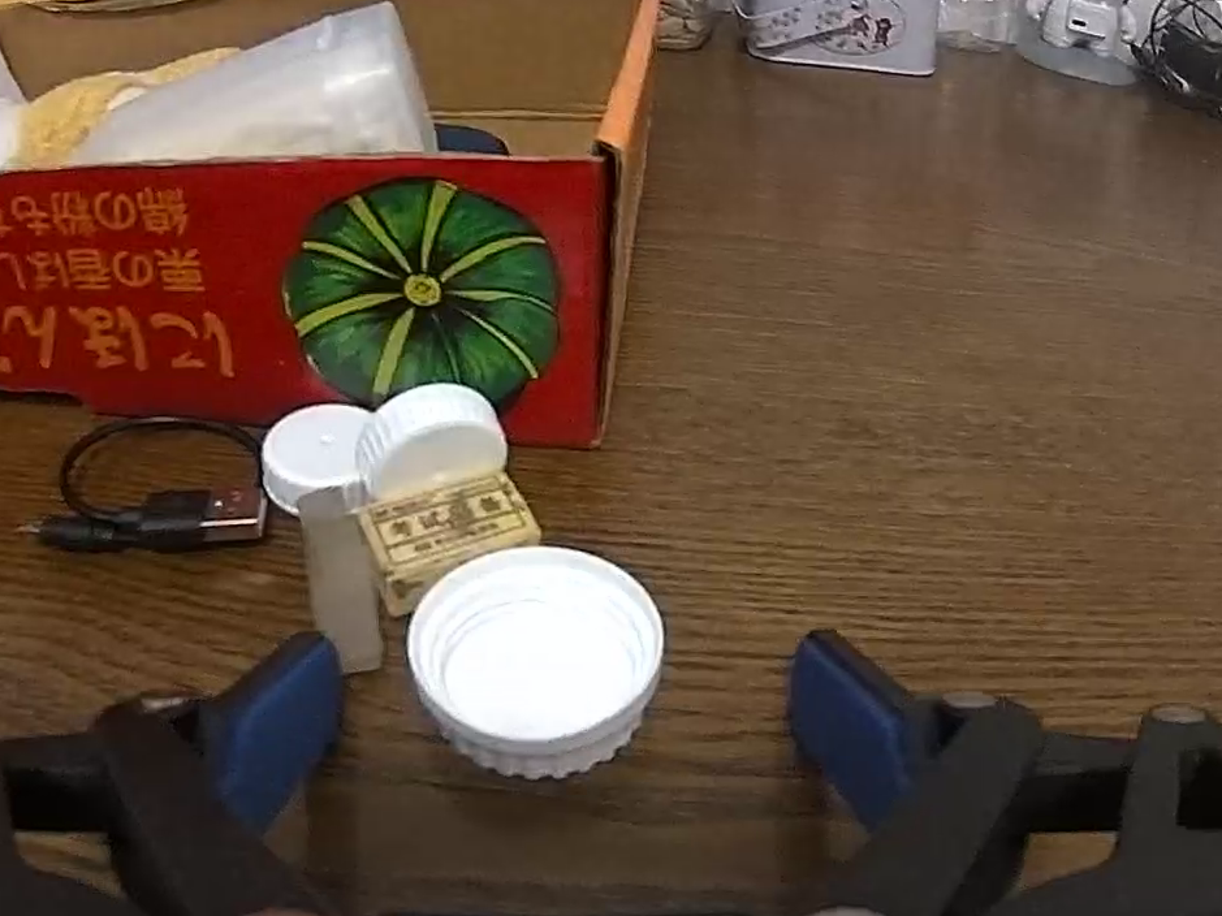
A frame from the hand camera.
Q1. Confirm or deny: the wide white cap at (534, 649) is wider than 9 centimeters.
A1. no

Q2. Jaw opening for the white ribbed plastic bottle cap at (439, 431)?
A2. 1.9 centimeters

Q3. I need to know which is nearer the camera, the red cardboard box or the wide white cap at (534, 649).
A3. the wide white cap

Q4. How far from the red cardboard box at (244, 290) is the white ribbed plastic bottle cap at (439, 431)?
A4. 5.5 centimeters

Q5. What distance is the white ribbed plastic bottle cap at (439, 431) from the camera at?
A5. 18.3 centimeters

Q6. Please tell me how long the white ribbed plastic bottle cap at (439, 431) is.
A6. 2.7 centimeters

